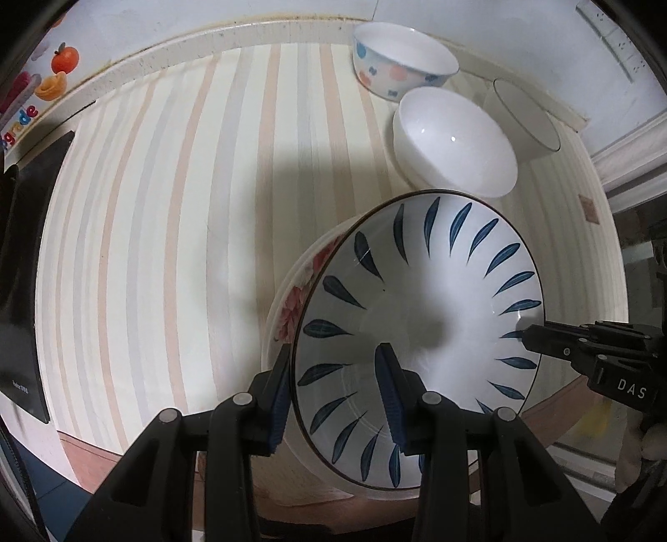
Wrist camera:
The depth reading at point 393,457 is 12.5 cm.
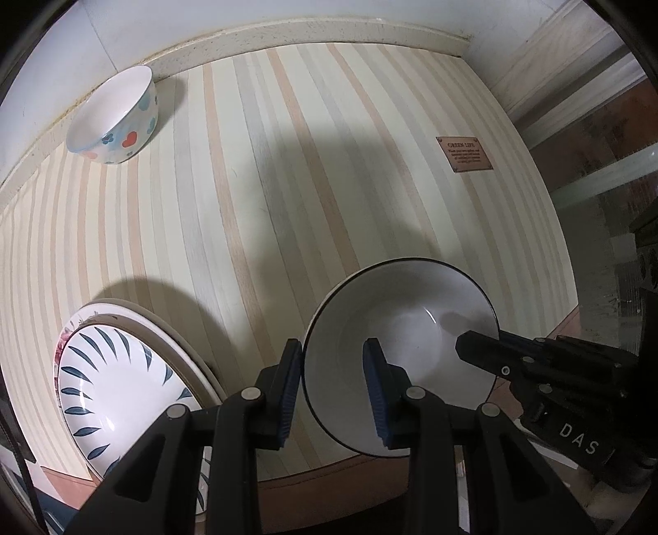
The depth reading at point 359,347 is 16.2 cm.
